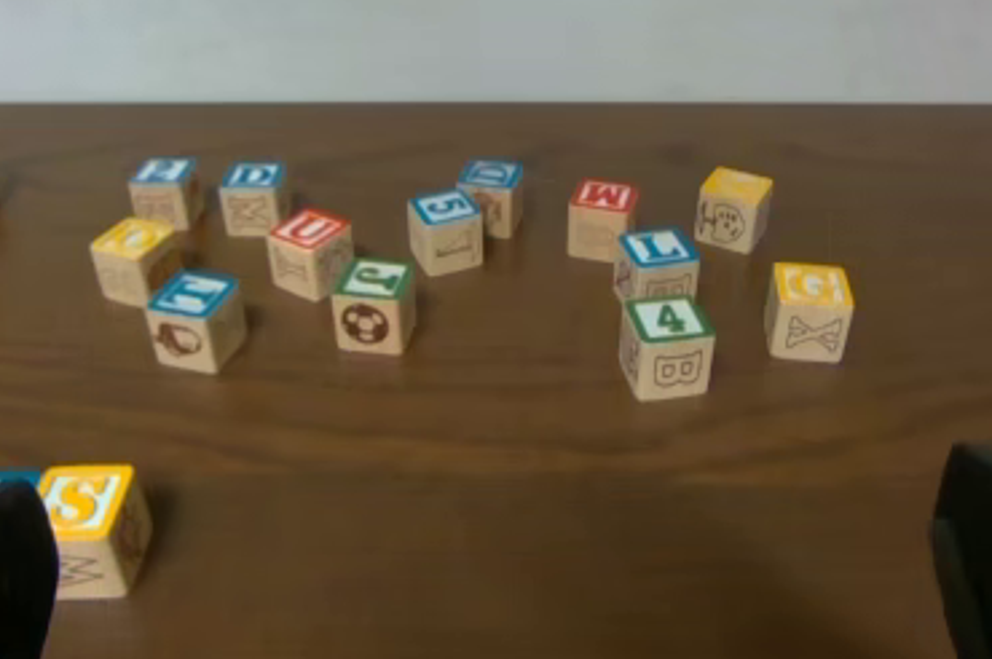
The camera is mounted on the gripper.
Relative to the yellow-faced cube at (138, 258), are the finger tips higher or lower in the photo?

lower

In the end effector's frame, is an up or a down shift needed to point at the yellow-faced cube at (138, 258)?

down

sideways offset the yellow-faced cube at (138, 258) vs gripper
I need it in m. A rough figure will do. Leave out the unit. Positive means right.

-0.16

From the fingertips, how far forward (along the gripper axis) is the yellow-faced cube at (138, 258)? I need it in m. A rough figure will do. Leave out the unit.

0.29

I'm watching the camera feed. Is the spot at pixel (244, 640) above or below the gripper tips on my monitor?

below

